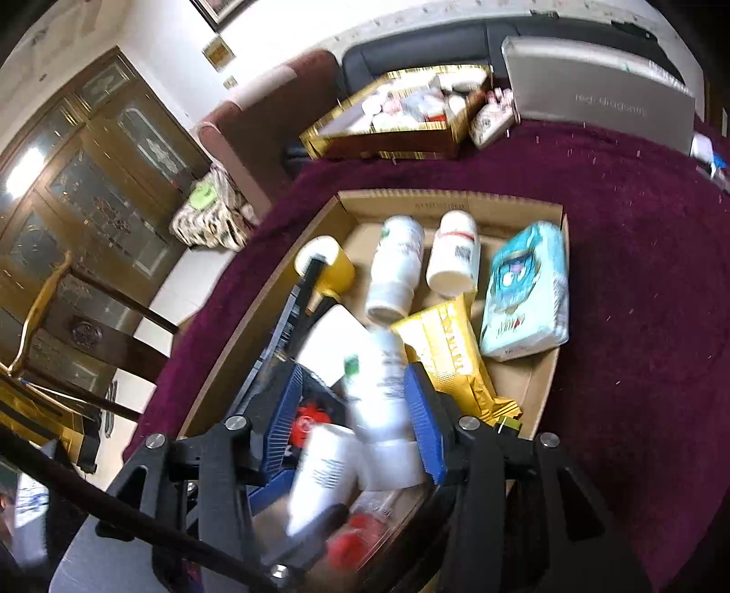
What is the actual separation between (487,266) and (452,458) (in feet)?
0.512

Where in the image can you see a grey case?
(598,101)

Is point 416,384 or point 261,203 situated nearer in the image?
point 416,384

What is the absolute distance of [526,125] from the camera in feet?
0.842

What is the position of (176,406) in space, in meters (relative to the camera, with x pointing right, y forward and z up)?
(-0.188, 0.244, -0.115)

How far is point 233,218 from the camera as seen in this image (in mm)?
1472

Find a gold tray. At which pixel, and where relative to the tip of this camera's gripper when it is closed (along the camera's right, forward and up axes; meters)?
(388, 142), offset (0.044, 0.171, 0.226)

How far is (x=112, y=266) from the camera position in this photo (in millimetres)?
2025

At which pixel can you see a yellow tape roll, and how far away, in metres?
(326, 269), 0.208 metres

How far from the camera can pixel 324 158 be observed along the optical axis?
38.1 cm

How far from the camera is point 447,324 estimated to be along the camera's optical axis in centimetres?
14.4

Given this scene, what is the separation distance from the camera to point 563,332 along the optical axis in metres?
0.103

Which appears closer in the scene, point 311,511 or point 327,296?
point 311,511

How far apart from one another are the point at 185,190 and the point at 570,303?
129.56 inches

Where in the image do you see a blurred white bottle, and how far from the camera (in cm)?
[381,388], 12.0 cm

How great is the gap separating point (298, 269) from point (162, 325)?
84.2 cm

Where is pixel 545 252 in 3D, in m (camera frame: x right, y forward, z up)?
(0.105, 0.124, 0.026)

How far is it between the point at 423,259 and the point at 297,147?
47.11 inches

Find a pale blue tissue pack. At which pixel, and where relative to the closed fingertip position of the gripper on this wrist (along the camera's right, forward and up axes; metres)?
[525, 292], offset (0.089, -0.003, 0.040)

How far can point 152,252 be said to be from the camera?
92.65 inches

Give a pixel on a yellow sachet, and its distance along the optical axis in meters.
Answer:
(452, 347), 0.137 meters

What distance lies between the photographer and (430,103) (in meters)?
0.279

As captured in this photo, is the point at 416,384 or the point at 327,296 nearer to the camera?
the point at 416,384
